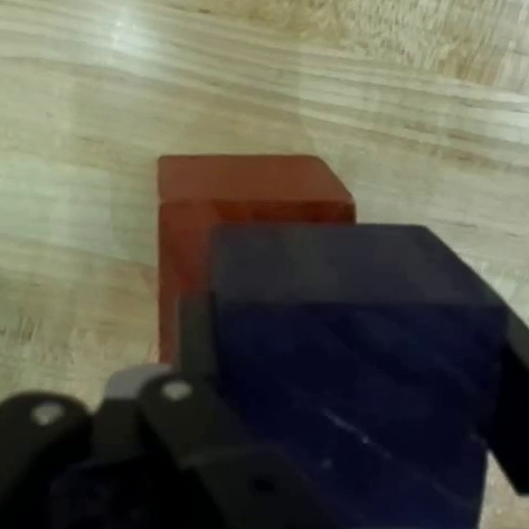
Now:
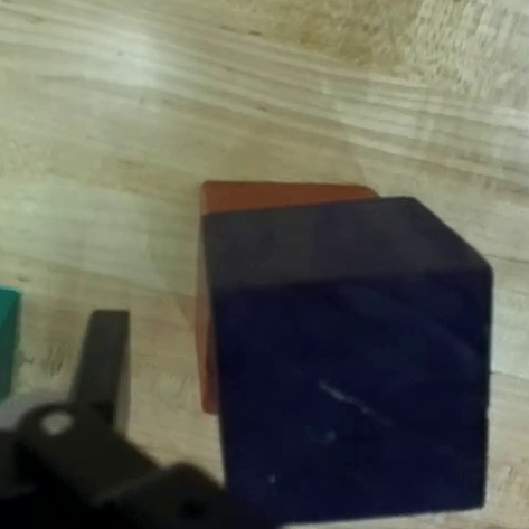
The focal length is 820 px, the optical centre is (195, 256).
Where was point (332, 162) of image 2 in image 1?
[284, 134]
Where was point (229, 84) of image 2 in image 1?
[182, 61]
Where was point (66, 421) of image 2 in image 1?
on the gripper
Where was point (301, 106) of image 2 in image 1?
[251, 81]
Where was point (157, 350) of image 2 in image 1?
[122, 319]
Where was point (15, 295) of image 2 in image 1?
out of view
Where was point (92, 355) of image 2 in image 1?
on the gripper
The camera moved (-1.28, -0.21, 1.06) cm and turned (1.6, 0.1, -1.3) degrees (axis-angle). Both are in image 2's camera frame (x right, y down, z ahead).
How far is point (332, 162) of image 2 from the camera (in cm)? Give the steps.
Same point in image 1: (284, 134)
Lens distortion: small
Without the rotation = (284, 134) rotated by (-1.6, -0.1, 1.3) degrees = (285, 159)
Disparity in x = 285 - 332 = -47 px
Pixels from centre = 285 - 195 = 90 px
Depth = (focal length × move right - pixels from centre × move ahead) / disparity = (820 × (-1.28) - 90 × 1.06) / (-47) = (-1049.6 - 95.4) / (-47) = -1145 / (-47) = 24.4 cm
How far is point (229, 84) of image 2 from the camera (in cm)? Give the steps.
Same point in image 1: (182, 61)
Lens distortion: small
Without the rotation = (182, 61) rotated by (-1.6, -0.1, 1.3) degrees = (185, 85)
Disparity in x = 185 - 229 = -44 px
Pixels from centre = 185 - 195 = -10 px
Depth = (focal length × move right - pixels from centre × move ahead) / disparity = (820 × (-1.28) - (-10) × 1.06) / (-44) = (-1049.6 - (-10.6)) / (-44) = -1039 / (-44) = 23.6 cm
